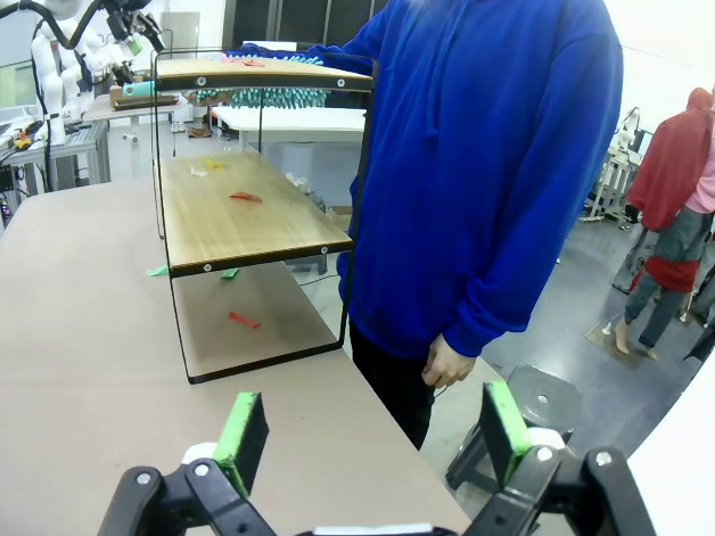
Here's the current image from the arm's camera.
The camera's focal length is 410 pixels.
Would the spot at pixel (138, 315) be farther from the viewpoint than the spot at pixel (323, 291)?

No.

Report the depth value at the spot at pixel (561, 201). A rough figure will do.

414 mm.

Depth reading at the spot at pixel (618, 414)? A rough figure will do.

1505 mm.

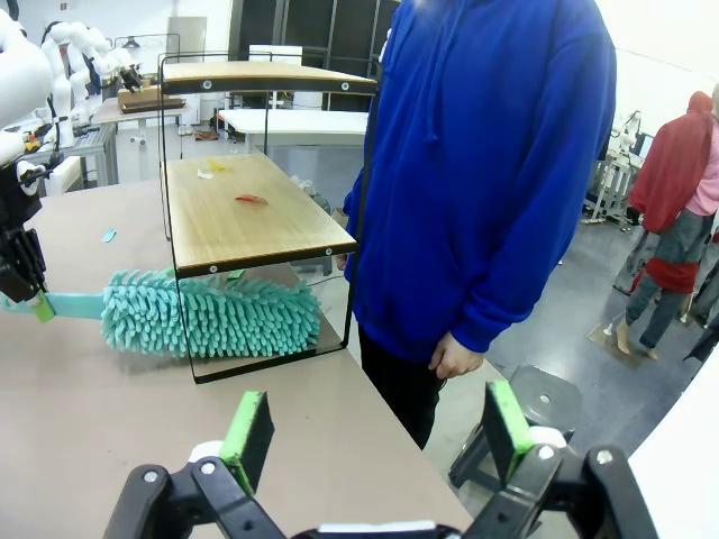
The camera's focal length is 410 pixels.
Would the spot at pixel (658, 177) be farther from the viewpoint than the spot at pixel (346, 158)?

No.

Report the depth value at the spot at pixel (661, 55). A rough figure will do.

3607 mm.

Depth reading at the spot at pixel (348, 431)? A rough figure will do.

428 mm.

